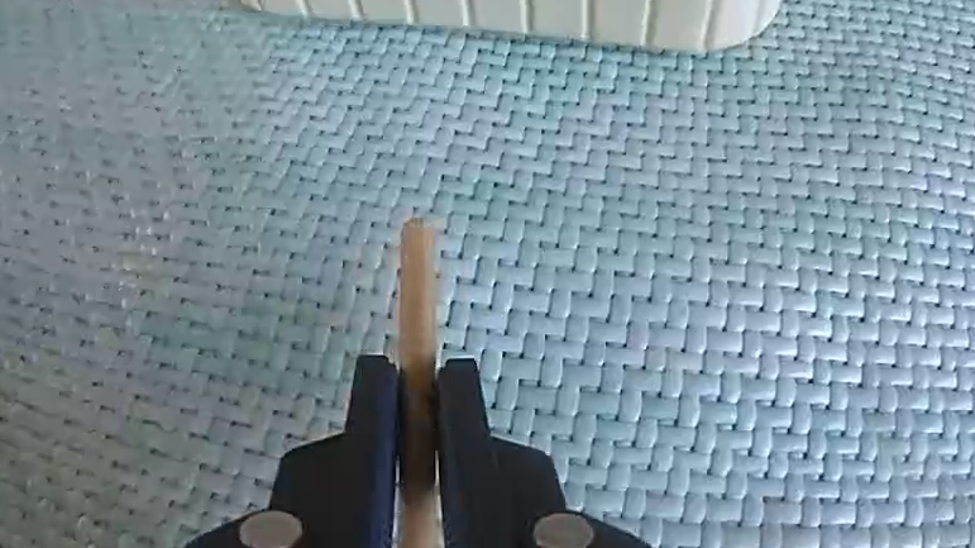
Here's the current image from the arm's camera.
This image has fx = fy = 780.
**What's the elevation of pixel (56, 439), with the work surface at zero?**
It's 0.000 m up.

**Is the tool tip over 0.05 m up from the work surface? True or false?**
False

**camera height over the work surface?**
It's 0.147 m up.

